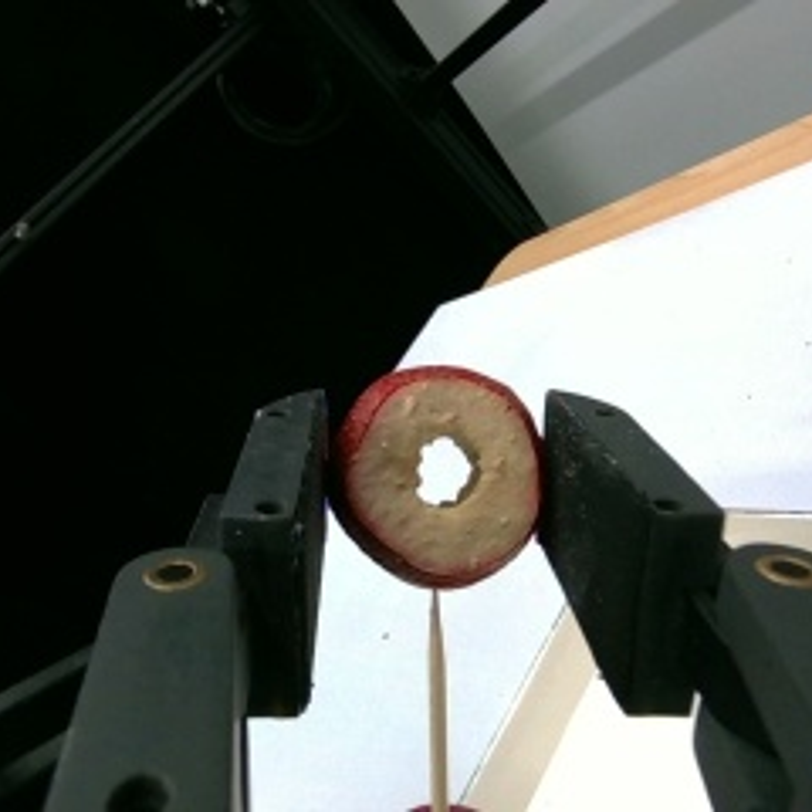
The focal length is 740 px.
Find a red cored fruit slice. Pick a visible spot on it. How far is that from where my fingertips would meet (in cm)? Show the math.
Where the fingertips would meet: at (429, 448), depth ≈ 11.2 cm
Red cored fruit slice: at (444, 543), depth ≈ 8.1 cm
Forward = object depth − fingertip depth = 8.1 − 11.2 = -3.1 cm
Right of the fingertips ≈ -0.1 cm
Down from the fingertips ≈ 0.9 cm
Total distance = √(forward² + right² + down²) = √((-3.1)² + (-0.1)² + 0.9²) = 3.2 cm
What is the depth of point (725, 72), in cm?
136.7
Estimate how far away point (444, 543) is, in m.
0.081
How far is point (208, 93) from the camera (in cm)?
129.2
